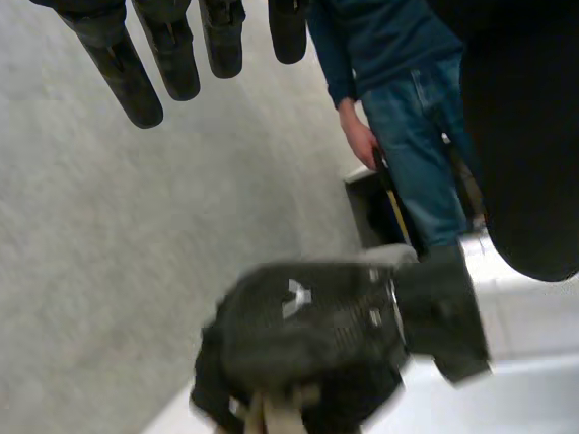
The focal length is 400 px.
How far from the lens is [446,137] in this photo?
3.665 feet

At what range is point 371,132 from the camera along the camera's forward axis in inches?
44.69

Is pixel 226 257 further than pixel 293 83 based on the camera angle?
No

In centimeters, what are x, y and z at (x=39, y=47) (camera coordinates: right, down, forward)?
(-46.2, -31.4, 74.4)

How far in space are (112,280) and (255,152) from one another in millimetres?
631

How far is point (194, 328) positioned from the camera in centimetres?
83.6

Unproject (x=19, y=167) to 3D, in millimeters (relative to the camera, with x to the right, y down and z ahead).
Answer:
(-434, -79, 650)

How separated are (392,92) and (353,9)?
0.760ft

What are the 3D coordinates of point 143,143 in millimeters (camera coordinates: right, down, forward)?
(-319, -161, 880)

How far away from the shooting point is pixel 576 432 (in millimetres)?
323

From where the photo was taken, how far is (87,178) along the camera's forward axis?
742 mm

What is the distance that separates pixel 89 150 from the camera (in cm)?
76.4

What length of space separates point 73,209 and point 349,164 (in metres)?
1.357

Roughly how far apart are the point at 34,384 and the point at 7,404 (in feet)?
0.122

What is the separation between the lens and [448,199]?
1131 mm

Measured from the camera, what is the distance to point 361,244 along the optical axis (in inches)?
66.52

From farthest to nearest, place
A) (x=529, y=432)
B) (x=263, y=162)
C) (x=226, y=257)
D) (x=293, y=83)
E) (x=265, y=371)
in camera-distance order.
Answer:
(x=293, y=83)
(x=263, y=162)
(x=226, y=257)
(x=529, y=432)
(x=265, y=371)

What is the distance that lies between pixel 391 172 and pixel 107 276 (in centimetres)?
78.7

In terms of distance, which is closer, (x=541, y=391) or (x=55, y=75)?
(x=541, y=391)

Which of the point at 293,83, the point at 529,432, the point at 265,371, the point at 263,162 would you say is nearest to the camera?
the point at 265,371

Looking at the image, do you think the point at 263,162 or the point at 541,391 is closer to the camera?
the point at 541,391

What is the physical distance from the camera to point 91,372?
64.2cm

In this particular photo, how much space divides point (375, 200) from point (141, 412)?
5.066 ft
